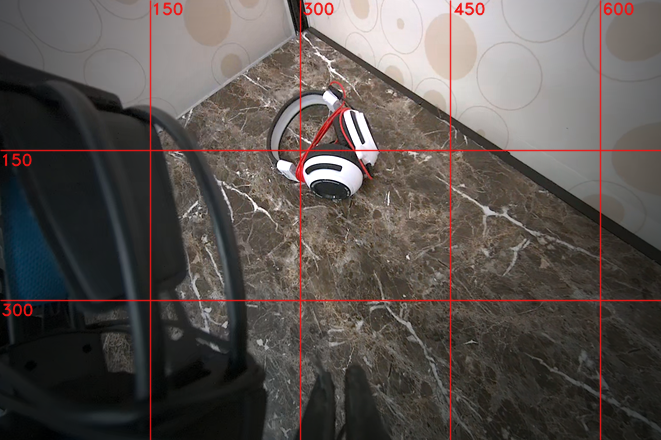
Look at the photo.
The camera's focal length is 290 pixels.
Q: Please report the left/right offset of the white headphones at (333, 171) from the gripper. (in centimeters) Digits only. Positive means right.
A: -0.6
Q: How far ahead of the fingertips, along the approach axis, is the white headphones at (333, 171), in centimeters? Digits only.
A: 35.3
